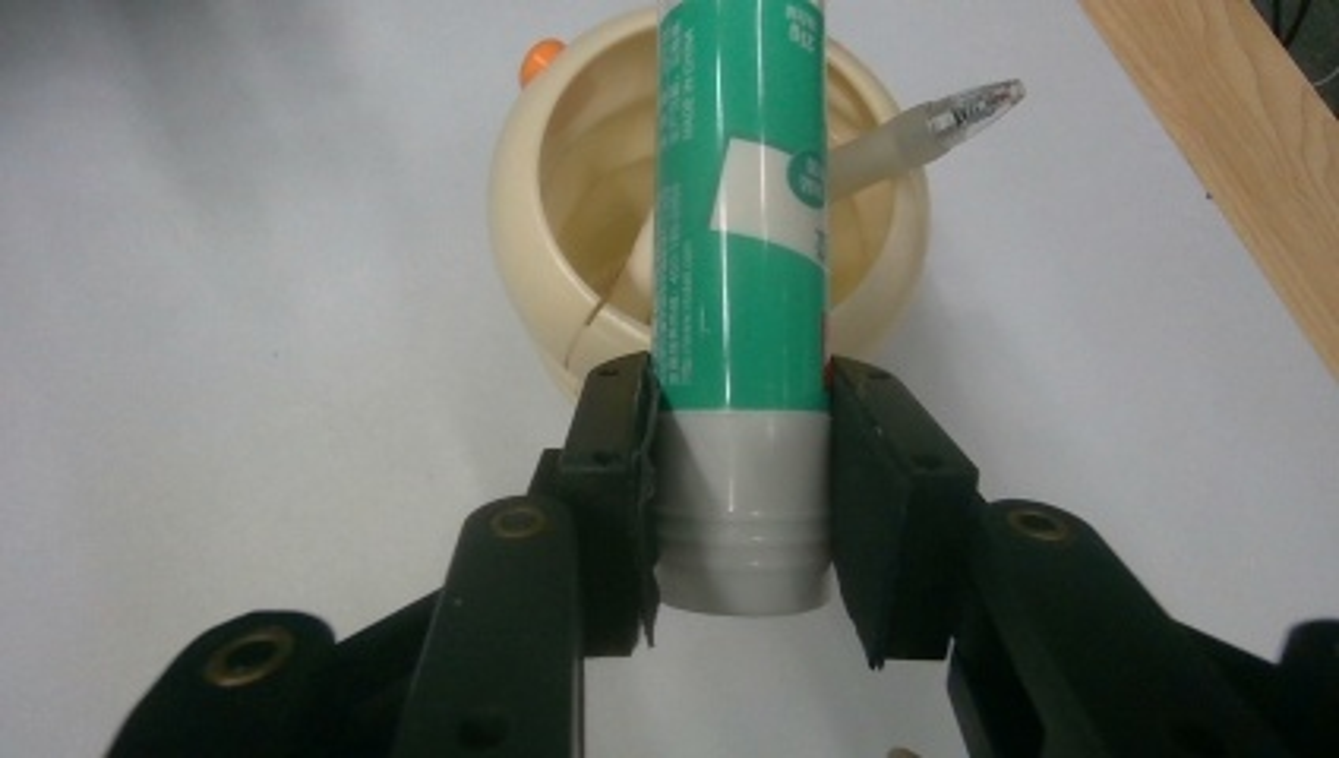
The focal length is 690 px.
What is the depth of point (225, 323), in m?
0.234
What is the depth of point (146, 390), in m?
0.227
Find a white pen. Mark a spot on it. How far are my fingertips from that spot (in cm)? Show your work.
Where the fingertips would meet: pixel (723, 418), depth ≈ 11.2 cm
White pen: pixel (907, 140), depth ≈ 13.8 cm
Ahead = object depth - fingertip depth = 13.8 - 11.2 = 2.6 cm
Right of the fingertips ≈ 3.9 cm
Down from the fingertips ≈ -5.5 cm
Straight-line distance = √(ahead² + right² + down²) = √(2.6² + 3.9² + (-5.5)²) = 7.2 cm
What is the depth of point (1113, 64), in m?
0.277
